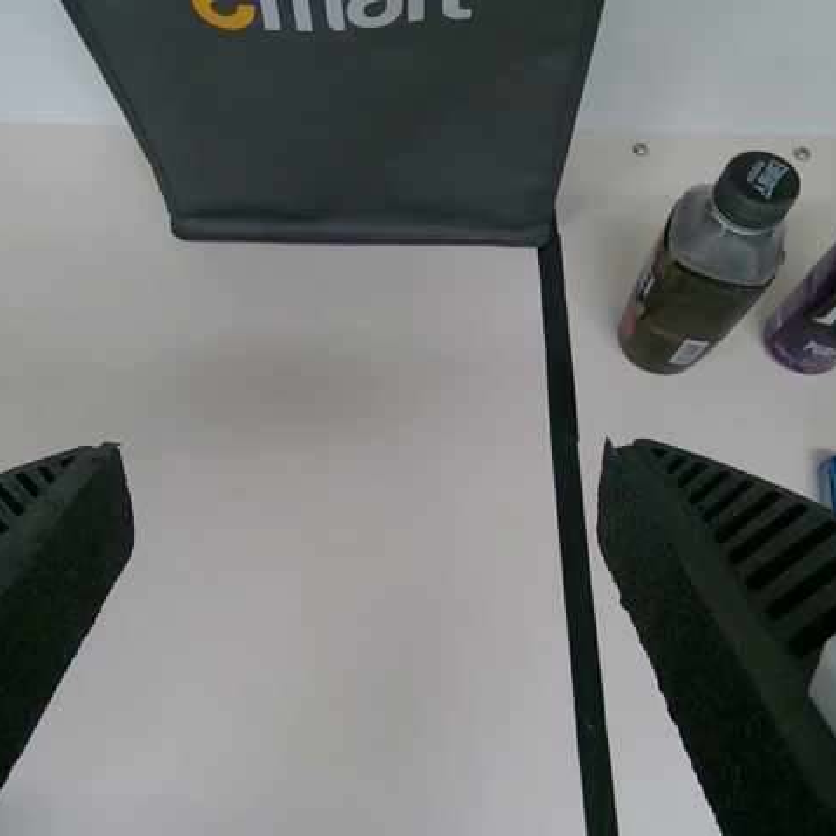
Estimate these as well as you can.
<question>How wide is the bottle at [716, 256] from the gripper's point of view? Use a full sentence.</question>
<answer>A grasp on the bottle at [716, 256] requires a jaw opening of about 65 mm.</answer>
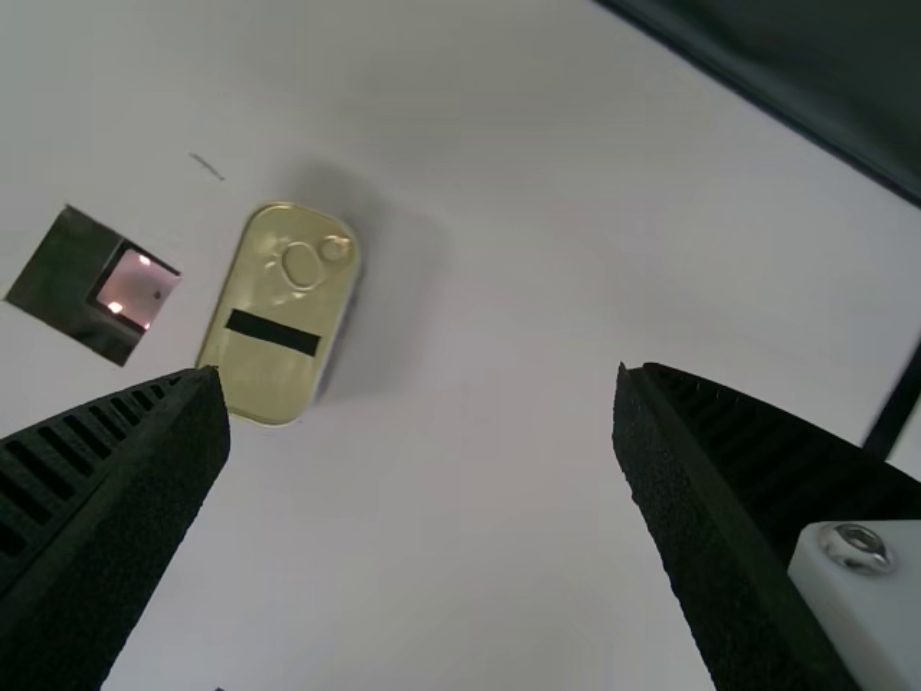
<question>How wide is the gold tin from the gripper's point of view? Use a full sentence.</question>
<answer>A grasp on the gold tin requires a jaw opening of about 56 mm.</answer>
